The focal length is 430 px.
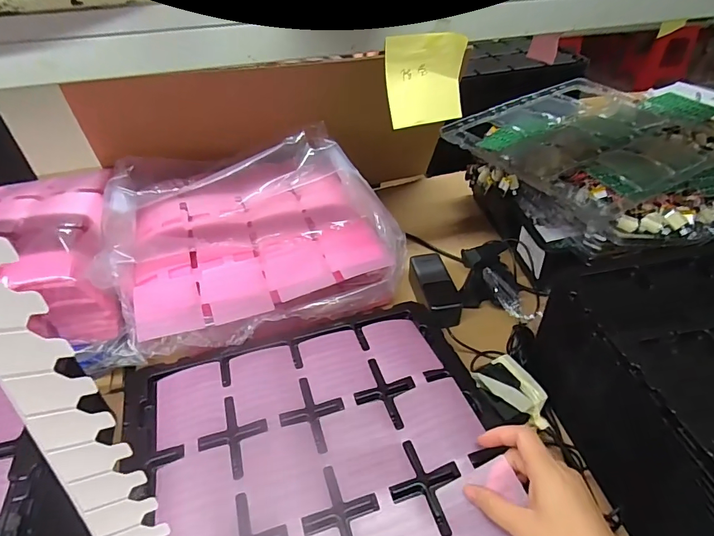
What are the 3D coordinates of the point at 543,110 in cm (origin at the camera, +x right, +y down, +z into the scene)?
(34.1, -28.7, 79.1)

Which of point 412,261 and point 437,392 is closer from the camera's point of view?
point 437,392

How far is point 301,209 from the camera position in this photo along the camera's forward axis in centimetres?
63.9

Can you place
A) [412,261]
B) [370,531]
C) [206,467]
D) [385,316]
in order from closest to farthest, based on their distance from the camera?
[370,531]
[206,467]
[385,316]
[412,261]

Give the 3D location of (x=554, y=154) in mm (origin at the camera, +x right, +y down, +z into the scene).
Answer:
(330, -189, 726)

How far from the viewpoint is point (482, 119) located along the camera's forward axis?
794 mm

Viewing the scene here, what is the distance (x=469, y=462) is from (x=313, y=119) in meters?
0.741

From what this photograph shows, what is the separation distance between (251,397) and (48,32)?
36.2 centimetres

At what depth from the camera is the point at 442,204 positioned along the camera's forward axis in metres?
0.945

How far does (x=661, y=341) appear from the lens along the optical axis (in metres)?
0.447

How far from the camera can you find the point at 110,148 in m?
0.751

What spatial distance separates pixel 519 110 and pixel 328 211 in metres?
0.435

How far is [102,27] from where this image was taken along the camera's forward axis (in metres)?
0.309

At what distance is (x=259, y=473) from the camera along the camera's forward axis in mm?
410

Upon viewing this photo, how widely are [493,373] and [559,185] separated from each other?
30.7 cm

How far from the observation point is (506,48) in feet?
3.371

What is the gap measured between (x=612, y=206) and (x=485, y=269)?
0.194m

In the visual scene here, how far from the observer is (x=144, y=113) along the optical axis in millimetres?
767

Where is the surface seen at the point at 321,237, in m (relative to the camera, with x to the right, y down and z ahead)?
(-0.049, -0.041, 0.585)

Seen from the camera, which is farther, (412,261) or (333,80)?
(333,80)

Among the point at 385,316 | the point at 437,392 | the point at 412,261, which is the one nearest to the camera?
the point at 437,392

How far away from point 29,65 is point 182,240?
11.42 inches

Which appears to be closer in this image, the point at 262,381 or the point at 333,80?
the point at 262,381
